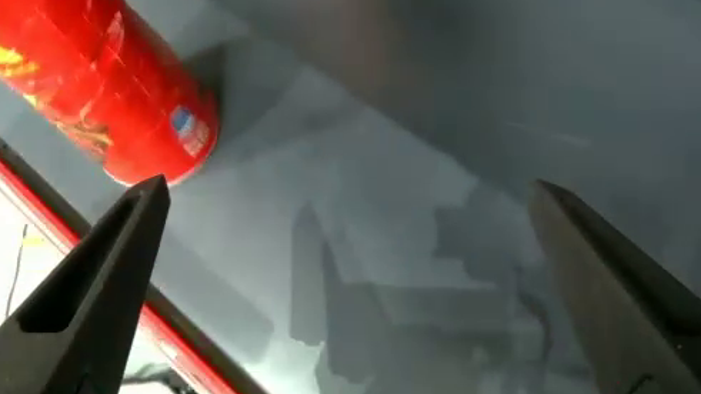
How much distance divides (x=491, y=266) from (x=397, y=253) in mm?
44

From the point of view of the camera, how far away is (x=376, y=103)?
0.833 feet

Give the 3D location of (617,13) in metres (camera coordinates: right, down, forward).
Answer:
(0.143, -0.099, 0.262)

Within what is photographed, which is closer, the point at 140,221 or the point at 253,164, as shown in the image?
the point at 140,221

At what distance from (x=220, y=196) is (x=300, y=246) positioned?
0.05 m

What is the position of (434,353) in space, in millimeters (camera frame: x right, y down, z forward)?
(38, 70, 212)

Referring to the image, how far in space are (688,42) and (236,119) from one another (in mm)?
241

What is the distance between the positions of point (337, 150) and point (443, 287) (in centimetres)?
8.7

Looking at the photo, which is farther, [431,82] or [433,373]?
[431,82]

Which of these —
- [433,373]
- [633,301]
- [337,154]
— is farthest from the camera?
[337,154]

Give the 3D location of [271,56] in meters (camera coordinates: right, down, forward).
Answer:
(-0.046, -0.081, 0.268)

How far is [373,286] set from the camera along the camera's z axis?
8.76 inches

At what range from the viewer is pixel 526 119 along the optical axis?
9.69 inches

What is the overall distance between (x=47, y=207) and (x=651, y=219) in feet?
1.00

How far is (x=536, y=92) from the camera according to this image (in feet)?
0.82

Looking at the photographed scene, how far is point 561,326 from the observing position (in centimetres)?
21.3

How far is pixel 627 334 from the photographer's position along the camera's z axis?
85 mm

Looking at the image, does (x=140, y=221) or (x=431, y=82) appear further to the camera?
(x=431, y=82)

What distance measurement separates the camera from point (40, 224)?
0.781 ft

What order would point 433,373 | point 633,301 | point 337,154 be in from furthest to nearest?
1. point 337,154
2. point 433,373
3. point 633,301

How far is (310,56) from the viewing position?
0.27 meters

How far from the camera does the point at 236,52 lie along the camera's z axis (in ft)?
0.89

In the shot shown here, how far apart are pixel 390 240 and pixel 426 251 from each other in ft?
0.06
